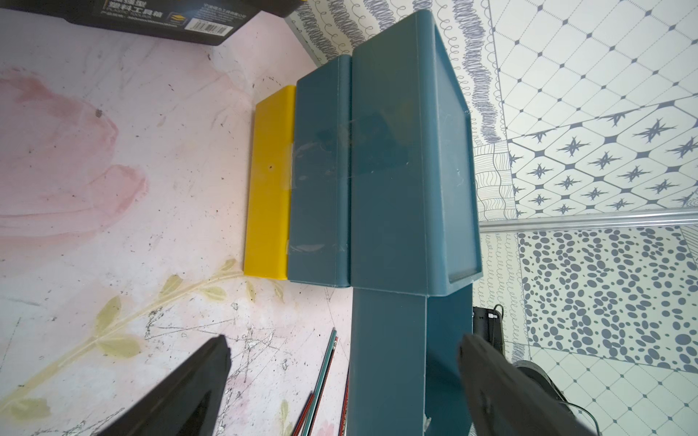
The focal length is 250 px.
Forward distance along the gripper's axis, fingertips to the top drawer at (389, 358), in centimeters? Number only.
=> 4.8
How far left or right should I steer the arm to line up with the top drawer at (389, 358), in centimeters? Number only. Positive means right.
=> +3.2
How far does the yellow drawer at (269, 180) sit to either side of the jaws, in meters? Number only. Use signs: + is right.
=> -0.082
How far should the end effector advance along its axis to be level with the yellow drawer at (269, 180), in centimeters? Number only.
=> 19.4
